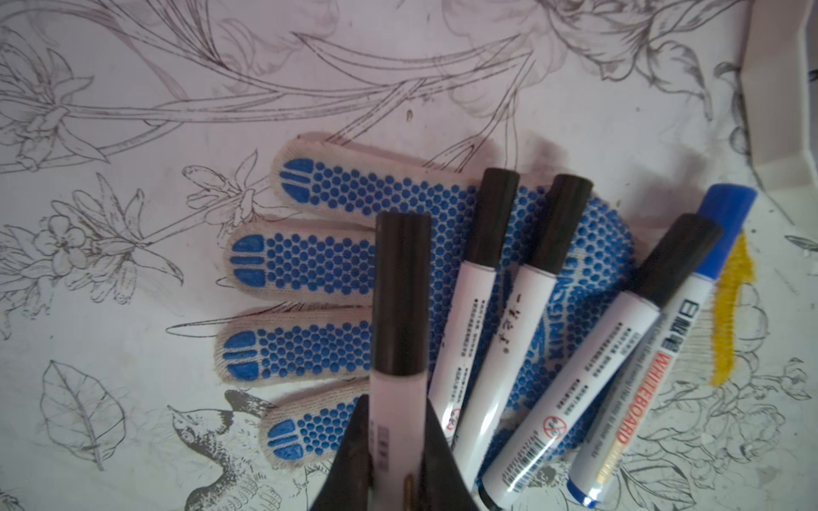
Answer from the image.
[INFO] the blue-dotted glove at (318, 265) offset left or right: left: 2.8 cm
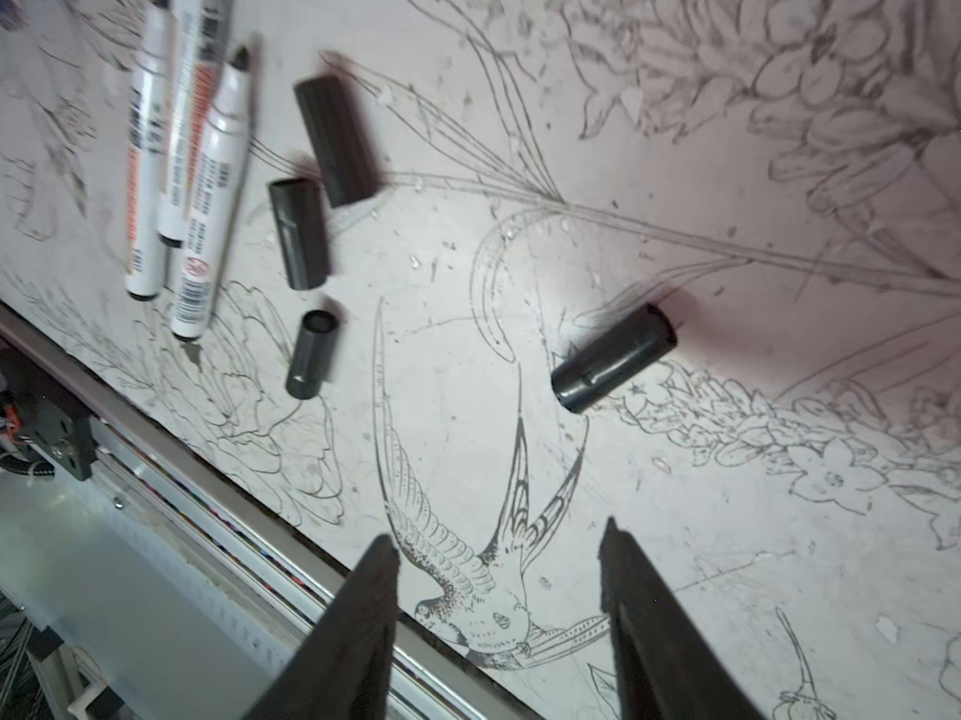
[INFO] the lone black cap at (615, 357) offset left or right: right: 3.1 cm
